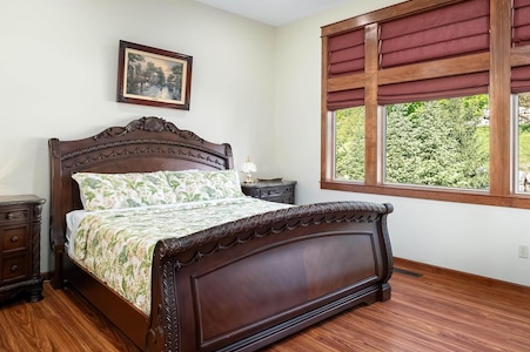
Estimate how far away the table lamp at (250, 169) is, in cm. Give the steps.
Endpoints: (248, 156), (249, 183)
Physical span ≈ 35.7 cm
Span in the image = √((249 - 248)² + (183 - 156)²) = 27 px
Focal length ≈ 370 px
Distance = focal length × physical span / span in the image = 370 × 35.7 / 27 = 489.2 cm
